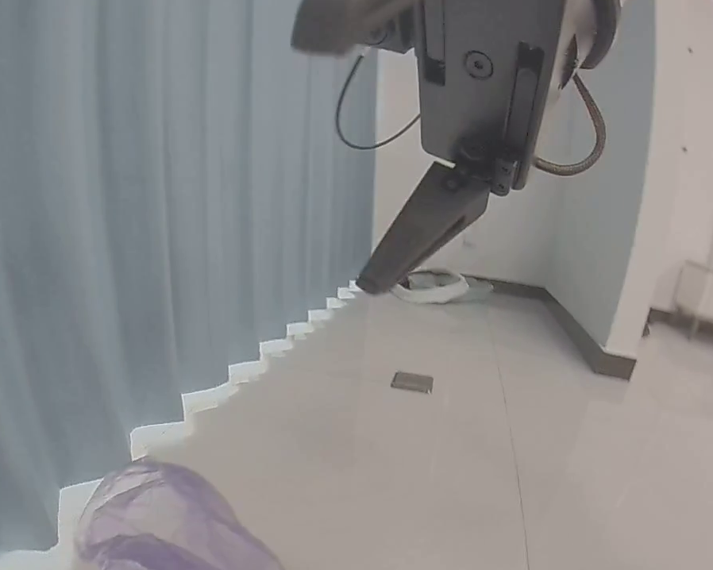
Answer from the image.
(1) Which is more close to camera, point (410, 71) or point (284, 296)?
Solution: Point (284, 296).
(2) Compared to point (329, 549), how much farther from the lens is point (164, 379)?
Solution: My estimate is 0.24 m.
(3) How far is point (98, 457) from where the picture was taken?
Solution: I'd say 0.57 m.
